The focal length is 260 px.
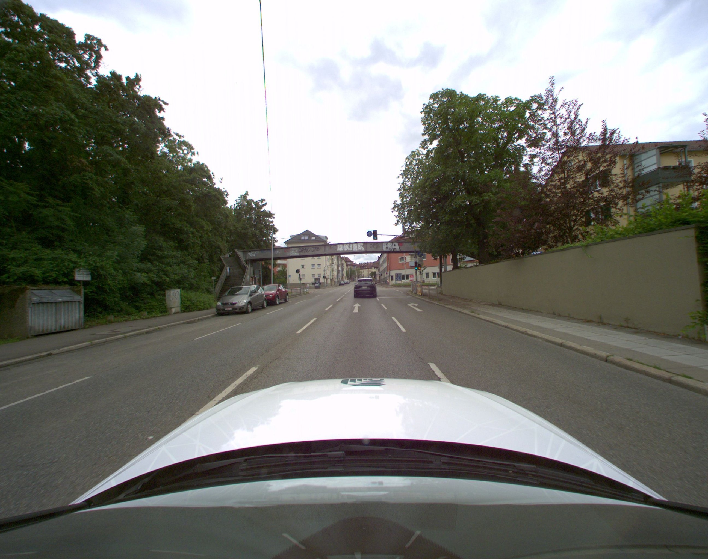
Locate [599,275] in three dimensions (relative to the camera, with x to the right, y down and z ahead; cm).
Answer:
(661, -5, 727)

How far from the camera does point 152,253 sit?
15533mm

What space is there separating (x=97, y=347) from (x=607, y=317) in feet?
46.8

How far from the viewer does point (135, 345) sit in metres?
7.47

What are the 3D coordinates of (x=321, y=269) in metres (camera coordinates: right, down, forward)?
(-10.35, -2.30, 73.35)

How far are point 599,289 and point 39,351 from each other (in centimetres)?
1501

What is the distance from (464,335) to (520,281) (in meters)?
5.59

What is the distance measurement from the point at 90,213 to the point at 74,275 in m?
5.57

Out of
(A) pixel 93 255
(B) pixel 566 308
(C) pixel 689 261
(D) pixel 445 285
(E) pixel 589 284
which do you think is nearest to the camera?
(C) pixel 689 261

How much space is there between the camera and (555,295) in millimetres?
9008

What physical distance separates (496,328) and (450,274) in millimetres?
12292

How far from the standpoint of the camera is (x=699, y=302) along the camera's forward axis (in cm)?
520

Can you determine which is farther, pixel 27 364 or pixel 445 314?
pixel 445 314

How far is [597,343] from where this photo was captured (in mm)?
5483

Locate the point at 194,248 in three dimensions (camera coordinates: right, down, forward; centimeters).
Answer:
(-1158, -206, 1869)

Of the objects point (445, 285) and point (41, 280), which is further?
point (445, 285)

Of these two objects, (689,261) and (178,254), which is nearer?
(689,261)

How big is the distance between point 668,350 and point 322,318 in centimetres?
915

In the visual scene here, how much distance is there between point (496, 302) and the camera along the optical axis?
1303 cm

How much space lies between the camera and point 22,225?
1112 cm

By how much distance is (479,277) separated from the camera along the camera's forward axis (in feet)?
48.3

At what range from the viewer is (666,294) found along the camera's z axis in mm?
5716

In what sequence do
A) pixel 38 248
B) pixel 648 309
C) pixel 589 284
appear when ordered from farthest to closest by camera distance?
1. pixel 38 248
2. pixel 589 284
3. pixel 648 309
